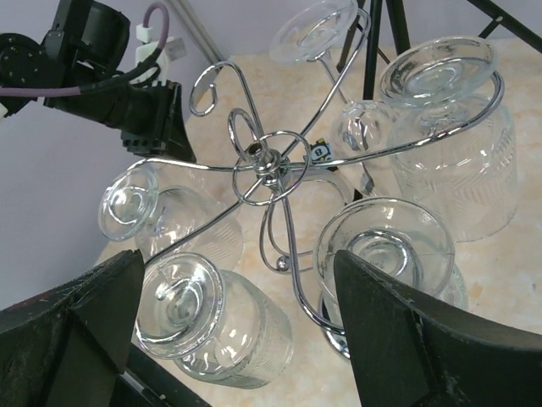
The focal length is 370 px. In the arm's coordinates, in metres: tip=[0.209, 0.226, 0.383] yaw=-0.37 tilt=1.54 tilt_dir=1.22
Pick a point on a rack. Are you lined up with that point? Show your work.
Rack: pixel (262, 165)
Where the gripper would land if lowered straight down: (394, 404)
Gap right in the picture ≈ -0.003 m
Gap up in the picture ≈ 0.086 m
Picture right, in the arm's axes = (cos(yaw), sin(yaw)) = (cos(-0.37), sin(-0.37)) = (0.932, -0.362)
Picture up, in the arm's axes = (-sin(yaw), cos(yaw)) = (0.362, 0.932)
Move = gap right × picture right + gap up × picture up = -0.003 × (0.932, -0.362) + 0.086 × (0.362, 0.932) = (0.028, 0.081) m
Target = tip + move = (0.209, 0.226) + (0.028, 0.081) = (0.237, 0.307) m
Distance to move = √(0.028² + 0.081²) = 0.086 m
Lined up (within 0.02 m)? 0.086 ≥ 0.02, so no
